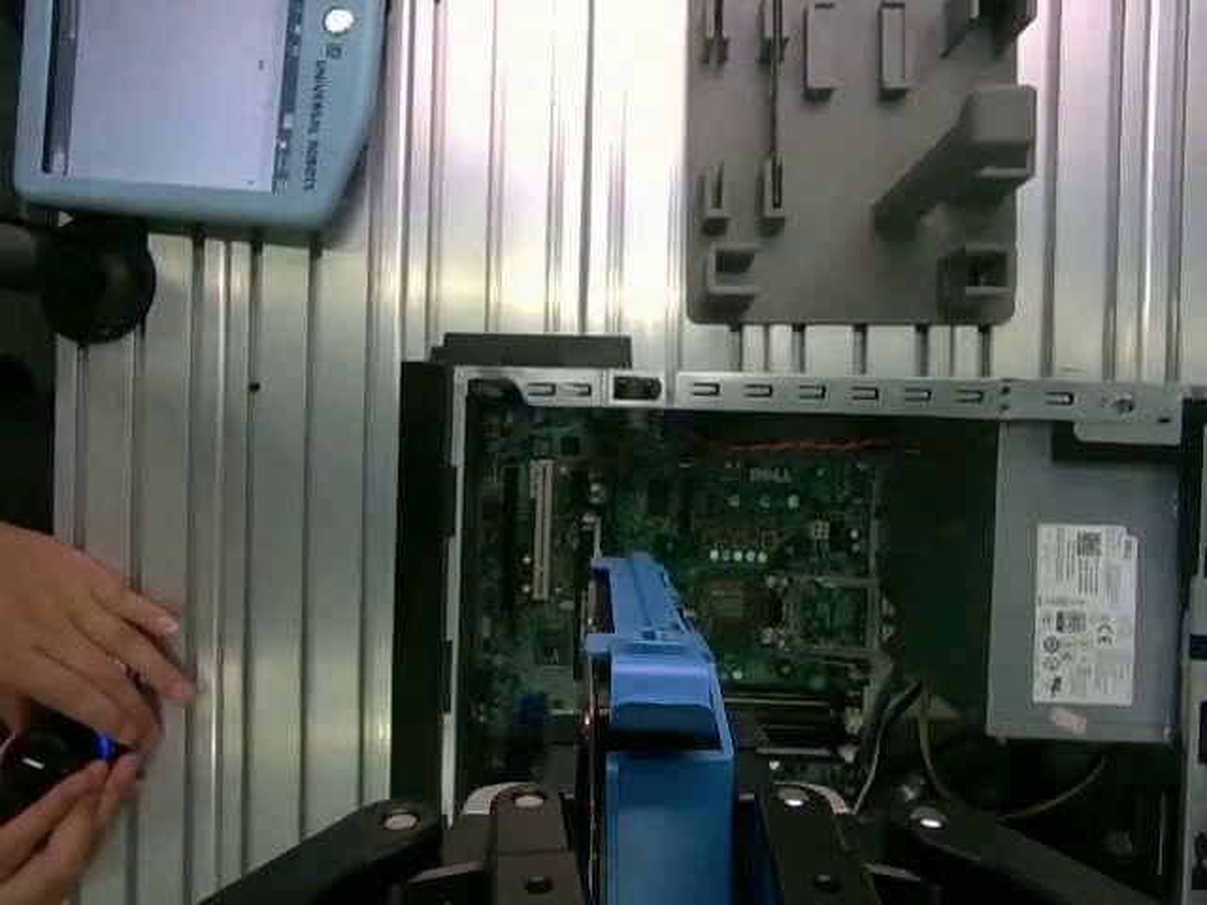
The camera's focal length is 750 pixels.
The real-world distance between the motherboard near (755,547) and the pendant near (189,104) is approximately 45.2 cm.
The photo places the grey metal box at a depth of 32.2 cm.
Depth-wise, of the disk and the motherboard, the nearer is the disk.
